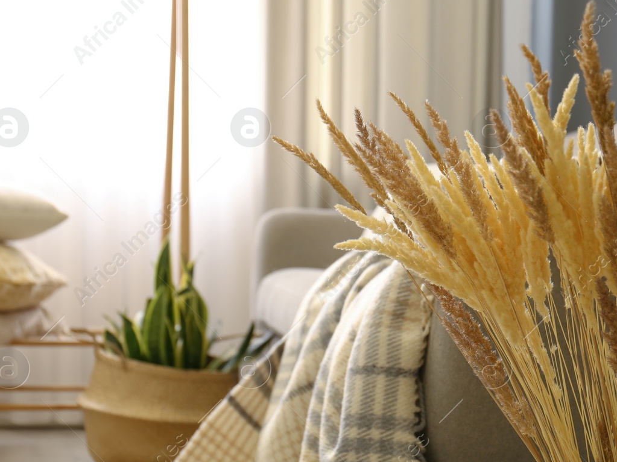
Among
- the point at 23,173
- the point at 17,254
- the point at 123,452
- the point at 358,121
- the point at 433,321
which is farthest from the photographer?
the point at 23,173

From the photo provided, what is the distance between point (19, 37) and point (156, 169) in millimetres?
582

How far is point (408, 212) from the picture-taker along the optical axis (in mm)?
370

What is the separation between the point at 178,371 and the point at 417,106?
5.21 ft

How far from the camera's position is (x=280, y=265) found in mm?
2327

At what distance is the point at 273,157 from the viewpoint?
279 centimetres

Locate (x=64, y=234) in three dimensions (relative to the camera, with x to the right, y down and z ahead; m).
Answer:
(-0.78, 0.01, 2.63)

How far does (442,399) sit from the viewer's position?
2.79 ft

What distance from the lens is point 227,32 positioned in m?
2.79

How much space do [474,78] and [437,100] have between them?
16cm

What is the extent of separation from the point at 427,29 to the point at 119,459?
1916mm

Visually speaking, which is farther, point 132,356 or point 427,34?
point 427,34

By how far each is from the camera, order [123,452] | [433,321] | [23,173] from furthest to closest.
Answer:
[23,173] → [123,452] → [433,321]

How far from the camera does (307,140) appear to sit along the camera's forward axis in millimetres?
2827

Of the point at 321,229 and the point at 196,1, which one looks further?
the point at 196,1

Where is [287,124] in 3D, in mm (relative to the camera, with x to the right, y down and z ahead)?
(-72, -371, 2805)

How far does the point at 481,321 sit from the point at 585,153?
0.45 meters

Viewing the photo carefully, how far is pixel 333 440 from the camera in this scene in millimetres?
962

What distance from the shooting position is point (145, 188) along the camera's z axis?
2678 millimetres

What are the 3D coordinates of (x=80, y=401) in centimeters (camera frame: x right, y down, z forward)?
(-49, 37, 175)

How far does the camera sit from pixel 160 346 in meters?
1.73

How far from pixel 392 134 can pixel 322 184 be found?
306 mm
